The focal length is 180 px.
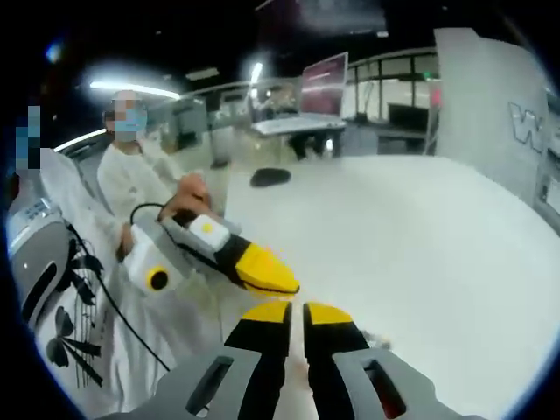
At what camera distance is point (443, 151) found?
1.830 metres

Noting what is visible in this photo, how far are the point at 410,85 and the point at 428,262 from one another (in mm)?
3976

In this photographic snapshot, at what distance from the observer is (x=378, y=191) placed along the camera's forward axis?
0.407 m

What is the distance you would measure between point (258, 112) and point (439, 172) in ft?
14.554

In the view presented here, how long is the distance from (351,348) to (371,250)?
0.683 ft

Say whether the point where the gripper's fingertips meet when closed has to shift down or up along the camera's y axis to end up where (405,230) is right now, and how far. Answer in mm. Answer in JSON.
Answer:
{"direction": "up", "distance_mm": 32}

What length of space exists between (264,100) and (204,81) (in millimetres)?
1581

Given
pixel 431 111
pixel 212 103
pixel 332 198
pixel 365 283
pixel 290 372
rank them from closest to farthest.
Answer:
pixel 290 372, pixel 365 283, pixel 332 198, pixel 431 111, pixel 212 103

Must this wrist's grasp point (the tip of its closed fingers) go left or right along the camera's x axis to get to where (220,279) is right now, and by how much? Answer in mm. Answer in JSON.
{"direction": "left", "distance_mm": 103}

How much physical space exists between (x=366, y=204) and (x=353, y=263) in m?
0.171

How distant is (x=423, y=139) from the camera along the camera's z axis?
1980mm

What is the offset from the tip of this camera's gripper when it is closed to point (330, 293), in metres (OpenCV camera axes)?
(0.032, 0.032, 0.069)

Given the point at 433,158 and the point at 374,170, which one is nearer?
the point at 374,170

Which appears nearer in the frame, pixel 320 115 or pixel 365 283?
pixel 365 283

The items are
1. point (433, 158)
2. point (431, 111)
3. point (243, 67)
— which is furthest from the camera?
point (243, 67)

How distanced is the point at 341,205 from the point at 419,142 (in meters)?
2.593

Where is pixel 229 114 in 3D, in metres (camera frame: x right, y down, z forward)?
(-1.520, -2.496, 3.814)

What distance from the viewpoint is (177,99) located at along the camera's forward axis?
119.21 inches

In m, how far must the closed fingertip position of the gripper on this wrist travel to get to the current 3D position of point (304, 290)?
0.080

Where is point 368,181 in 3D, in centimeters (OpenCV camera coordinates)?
(20.2, -9.5, 45.8)

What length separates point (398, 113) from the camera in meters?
2.359

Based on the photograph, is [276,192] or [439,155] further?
[439,155]

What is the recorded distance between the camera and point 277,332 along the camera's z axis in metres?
0.075

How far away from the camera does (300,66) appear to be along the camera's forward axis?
137.93 inches

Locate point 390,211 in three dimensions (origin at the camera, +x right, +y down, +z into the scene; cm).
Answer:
(19.4, -1.2, 33.3)

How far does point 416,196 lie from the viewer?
383 millimetres

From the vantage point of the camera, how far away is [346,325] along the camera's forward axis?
3.10 inches
